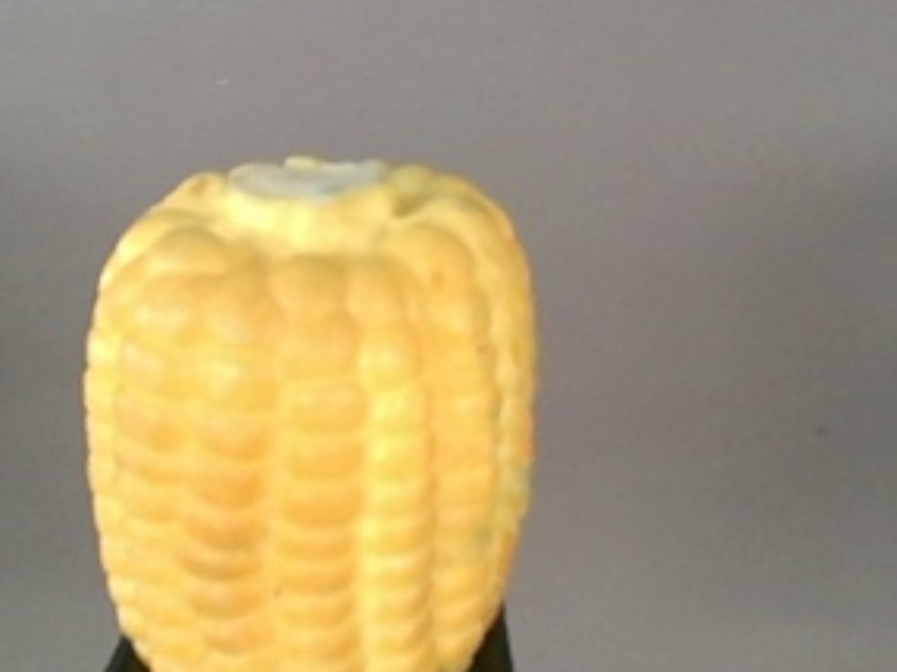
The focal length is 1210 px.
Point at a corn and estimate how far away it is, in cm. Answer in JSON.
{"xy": [314, 351], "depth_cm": 11.4}
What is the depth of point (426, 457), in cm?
11.9
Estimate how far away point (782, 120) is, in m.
0.46
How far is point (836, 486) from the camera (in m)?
0.48
